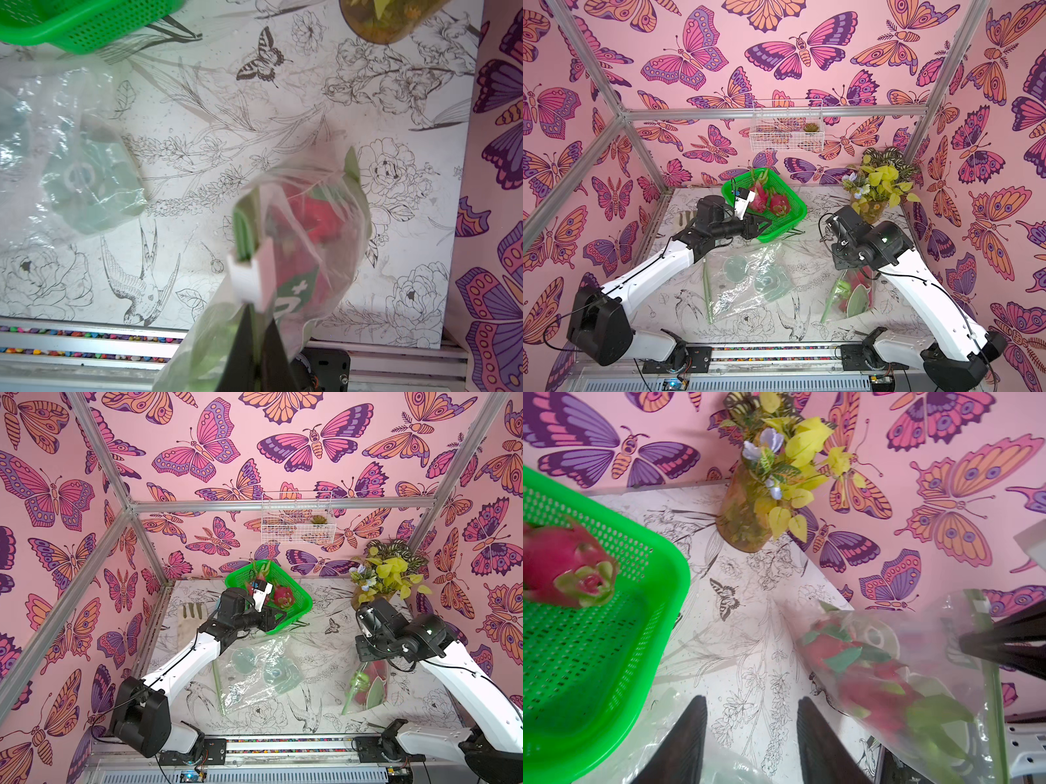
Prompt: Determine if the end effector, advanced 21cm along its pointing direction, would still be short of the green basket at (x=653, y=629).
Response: nope

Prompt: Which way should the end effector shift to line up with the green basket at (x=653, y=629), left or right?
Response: left

